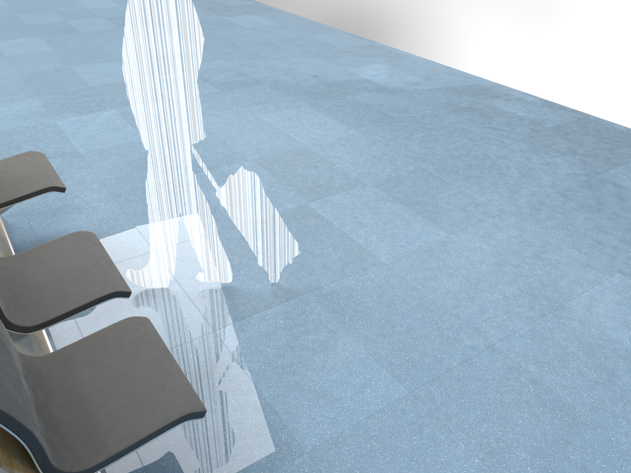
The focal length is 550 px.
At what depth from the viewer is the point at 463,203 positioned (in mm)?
3471

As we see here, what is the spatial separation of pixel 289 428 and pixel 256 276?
937 millimetres

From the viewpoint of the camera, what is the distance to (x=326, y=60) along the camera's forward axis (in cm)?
614

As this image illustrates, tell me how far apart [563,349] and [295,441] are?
4.11ft

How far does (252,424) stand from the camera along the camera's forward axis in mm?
2018

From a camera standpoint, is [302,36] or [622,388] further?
[302,36]

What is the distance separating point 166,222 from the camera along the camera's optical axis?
8.14 feet

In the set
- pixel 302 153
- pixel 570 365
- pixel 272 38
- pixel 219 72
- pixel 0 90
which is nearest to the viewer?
pixel 570 365

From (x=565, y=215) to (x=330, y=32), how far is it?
4901 millimetres

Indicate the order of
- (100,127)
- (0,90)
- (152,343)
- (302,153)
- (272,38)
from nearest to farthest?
(152,343)
(302,153)
(100,127)
(0,90)
(272,38)

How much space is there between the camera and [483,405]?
212cm

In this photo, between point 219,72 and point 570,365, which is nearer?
point 570,365

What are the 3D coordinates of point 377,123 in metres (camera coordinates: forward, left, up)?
(4.59, -0.51, 0.95)

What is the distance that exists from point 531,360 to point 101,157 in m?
3.09

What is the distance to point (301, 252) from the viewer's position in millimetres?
2961

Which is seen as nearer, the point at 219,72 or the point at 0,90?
the point at 0,90

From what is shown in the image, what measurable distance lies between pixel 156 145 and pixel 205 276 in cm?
70

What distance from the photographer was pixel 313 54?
6.38 m

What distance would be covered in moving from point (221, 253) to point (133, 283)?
479 millimetres

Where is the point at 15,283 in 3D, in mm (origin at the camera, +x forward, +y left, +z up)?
(2063, 1127, -177)

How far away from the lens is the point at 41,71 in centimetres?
554

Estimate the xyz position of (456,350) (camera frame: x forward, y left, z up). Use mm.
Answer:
(2368, -608, -491)

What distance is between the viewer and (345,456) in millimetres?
1915
